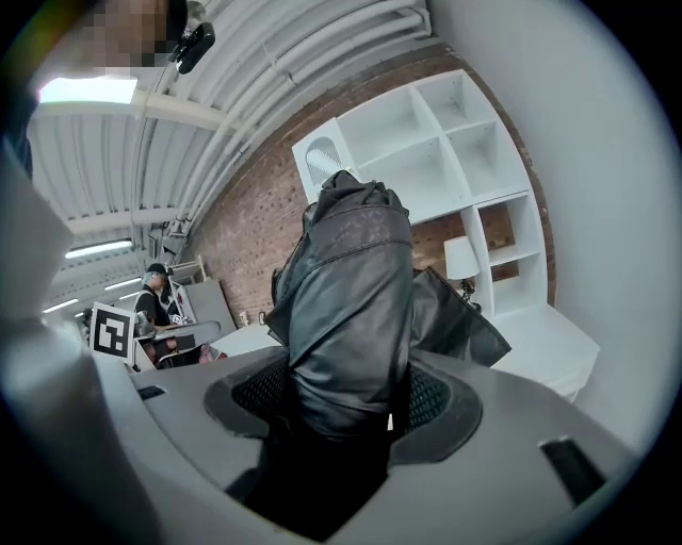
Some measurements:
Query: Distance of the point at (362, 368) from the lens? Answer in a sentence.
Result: That's 7.5 centimeters.
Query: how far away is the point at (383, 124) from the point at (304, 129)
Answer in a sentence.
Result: I get 69.1 centimeters.
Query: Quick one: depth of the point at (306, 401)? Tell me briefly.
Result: Roughly 7.9 centimeters.
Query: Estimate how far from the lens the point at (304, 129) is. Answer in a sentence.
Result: I'd say 103.8 centimeters.
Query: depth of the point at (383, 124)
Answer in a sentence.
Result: I'd say 72.1 centimeters.
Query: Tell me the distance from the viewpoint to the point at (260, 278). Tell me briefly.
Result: 162.2 centimeters, roughly.
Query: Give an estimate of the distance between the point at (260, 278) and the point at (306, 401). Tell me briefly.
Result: Approximately 176.2 centimeters.
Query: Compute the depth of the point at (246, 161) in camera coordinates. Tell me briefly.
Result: Roughly 138.1 centimeters from the viewpoint.
